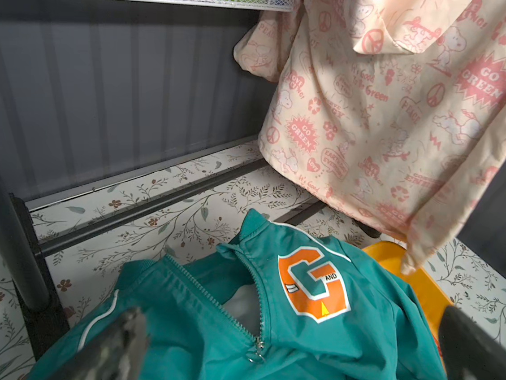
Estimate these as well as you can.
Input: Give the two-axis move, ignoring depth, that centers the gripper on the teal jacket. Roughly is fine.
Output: right 0.05 m / down 0.21 m
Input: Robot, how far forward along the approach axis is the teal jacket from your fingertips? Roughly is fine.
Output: 0.11 m
